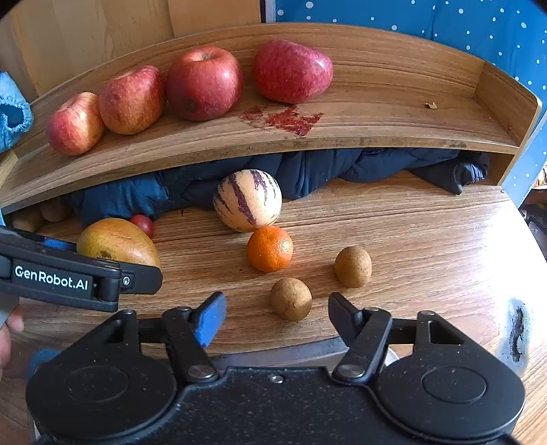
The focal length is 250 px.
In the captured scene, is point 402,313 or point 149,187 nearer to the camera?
point 402,313

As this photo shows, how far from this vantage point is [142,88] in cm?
15.8

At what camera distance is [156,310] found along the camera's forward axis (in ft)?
0.566

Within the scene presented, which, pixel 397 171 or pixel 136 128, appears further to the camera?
pixel 397 171

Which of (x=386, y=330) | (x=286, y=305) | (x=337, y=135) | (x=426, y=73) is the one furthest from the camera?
(x=426, y=73)

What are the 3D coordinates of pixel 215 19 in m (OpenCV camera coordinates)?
(-0.058, -0.206, 0.174)

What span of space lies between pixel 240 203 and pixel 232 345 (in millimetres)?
97

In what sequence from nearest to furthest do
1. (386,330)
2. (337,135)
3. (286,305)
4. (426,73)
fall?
(386,330)
(286,305)
(337,135)
(426,73)

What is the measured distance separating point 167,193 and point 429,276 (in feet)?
0.757

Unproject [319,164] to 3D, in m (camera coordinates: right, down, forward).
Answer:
(0.036, -0.060, 0.207)

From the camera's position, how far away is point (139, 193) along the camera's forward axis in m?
0.190

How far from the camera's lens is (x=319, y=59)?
0.165m

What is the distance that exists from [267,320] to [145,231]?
5.01 inches

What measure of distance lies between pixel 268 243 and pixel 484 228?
22.2 cm

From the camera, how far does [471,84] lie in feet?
0.716

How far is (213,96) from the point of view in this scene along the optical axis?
0.167 metres

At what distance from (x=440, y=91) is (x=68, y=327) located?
1.553 ft

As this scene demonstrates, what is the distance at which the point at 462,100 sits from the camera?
22.6 cm

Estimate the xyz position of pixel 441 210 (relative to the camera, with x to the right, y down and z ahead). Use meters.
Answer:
(0.164, -0.026, 0.215)

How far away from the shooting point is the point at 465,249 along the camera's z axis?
7.43 inches

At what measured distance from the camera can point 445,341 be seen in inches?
2.75

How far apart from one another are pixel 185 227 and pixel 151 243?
4.2 cm

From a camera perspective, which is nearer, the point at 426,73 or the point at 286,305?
the point at 286,305
